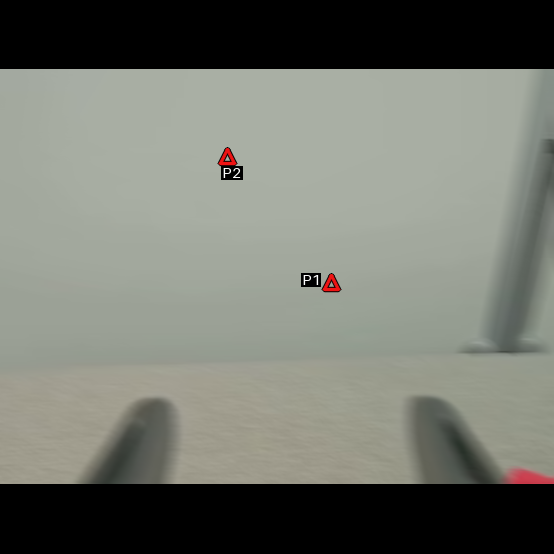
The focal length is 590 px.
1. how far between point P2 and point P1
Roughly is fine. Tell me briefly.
Looks like 7 in.
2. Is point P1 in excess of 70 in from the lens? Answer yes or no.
No
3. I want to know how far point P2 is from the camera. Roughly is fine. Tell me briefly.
26 in, roughly.
